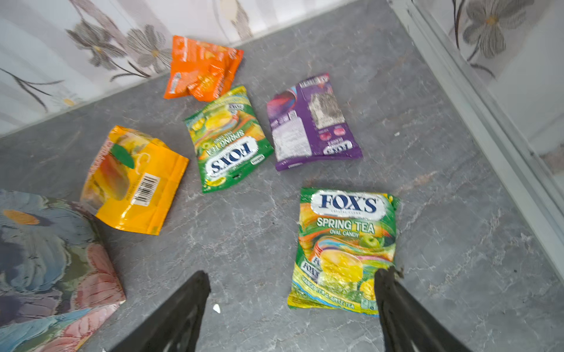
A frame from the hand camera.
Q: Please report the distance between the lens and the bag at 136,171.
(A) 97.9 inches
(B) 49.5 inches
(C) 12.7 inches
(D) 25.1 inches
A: C
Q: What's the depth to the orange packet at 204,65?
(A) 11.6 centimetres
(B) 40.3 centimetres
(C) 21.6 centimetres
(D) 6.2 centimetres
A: B
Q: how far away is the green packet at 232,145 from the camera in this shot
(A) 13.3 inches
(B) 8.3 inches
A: A
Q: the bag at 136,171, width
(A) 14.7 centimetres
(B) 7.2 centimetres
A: A
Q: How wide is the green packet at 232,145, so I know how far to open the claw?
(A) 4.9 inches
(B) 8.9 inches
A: A
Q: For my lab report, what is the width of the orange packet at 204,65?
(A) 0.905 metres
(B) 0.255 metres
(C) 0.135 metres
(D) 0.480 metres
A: C
